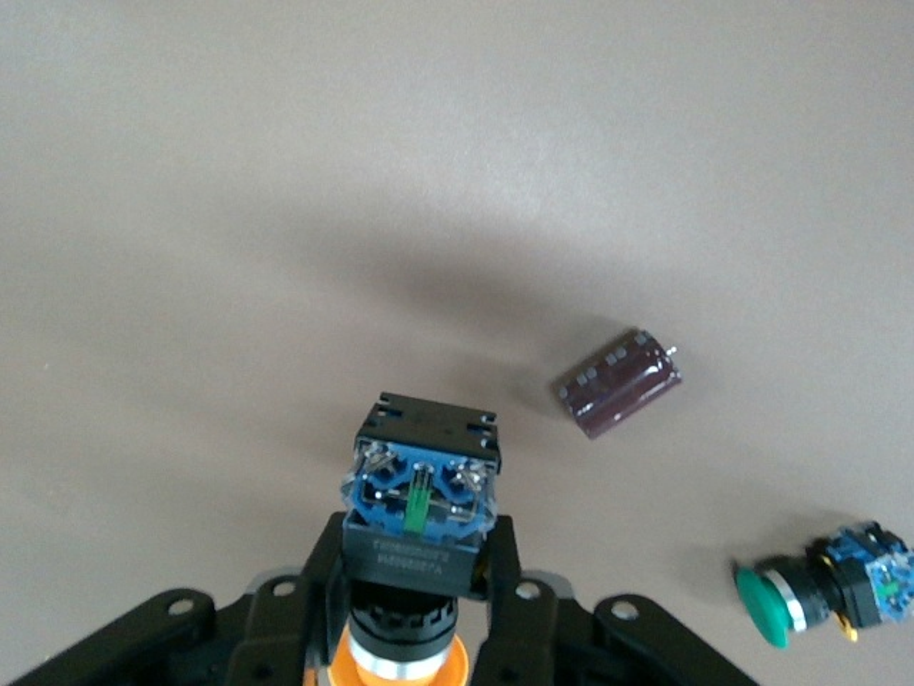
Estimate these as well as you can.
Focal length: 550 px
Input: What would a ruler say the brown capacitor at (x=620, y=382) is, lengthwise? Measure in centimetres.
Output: approx. 5.3 centimetres
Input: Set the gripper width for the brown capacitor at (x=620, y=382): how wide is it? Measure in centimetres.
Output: approx. 3.6 centimetres
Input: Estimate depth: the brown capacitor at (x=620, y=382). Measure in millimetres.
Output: approx. 250 millimetres
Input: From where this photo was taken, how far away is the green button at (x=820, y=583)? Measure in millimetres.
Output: approx. 272 millimetres
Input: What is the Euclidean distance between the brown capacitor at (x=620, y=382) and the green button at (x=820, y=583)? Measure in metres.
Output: approx. 0.149 metres
